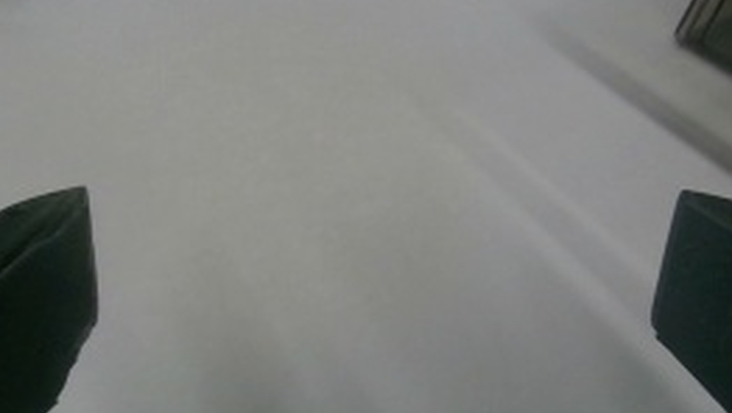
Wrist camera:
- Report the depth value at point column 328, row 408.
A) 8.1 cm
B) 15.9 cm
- B)
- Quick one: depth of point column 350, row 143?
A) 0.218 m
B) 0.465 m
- A)
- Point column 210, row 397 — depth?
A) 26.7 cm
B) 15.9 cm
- B)
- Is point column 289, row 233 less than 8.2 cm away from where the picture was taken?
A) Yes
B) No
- B)
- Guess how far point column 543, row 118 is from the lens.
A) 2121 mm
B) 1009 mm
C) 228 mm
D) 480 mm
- C)
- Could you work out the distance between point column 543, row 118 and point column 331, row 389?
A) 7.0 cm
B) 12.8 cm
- B)
